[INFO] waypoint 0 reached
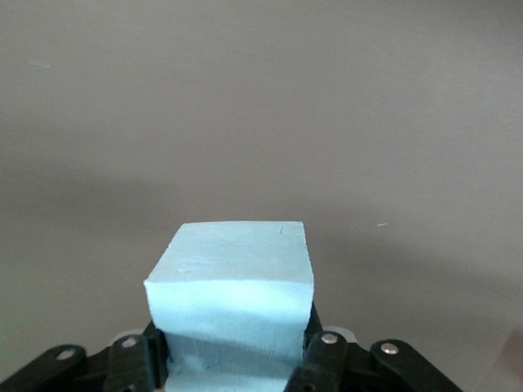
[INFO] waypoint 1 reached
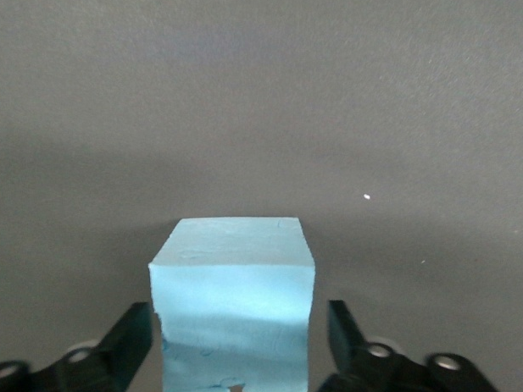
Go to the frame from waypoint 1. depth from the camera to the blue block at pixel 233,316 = 5 in
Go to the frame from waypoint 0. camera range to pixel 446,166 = 15 in
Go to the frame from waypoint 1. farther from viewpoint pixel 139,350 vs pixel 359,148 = pixel 359,148
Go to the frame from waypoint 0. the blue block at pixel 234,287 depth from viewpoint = 4 in
